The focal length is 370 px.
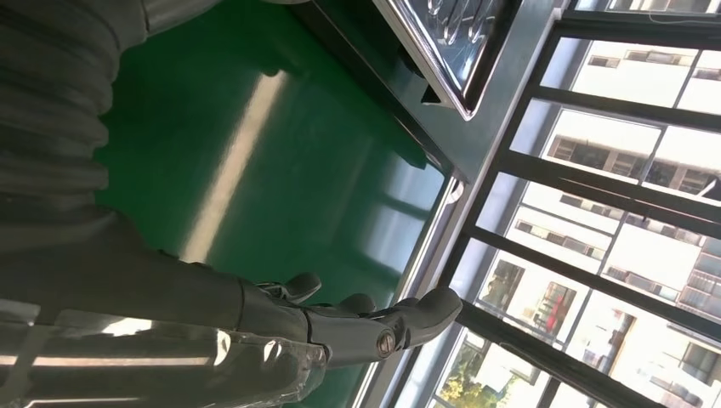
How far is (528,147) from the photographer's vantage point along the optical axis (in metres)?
2.320

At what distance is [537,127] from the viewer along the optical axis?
232.5 cm

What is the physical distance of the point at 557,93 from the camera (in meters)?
2.329

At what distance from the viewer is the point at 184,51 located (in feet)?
0.887
